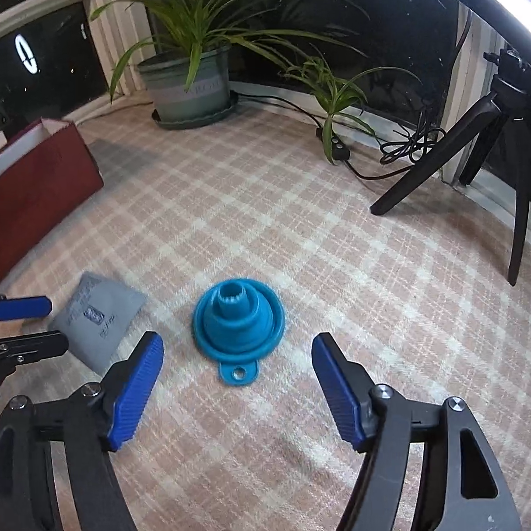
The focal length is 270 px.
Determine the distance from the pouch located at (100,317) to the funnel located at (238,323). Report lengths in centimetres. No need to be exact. I get 11 cm.
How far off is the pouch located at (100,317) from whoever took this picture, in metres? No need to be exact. 0.19 m, roughly.
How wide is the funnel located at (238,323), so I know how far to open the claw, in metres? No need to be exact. 0.06 m, roughly.
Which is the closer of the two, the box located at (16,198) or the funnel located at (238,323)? Looks like the funnel.
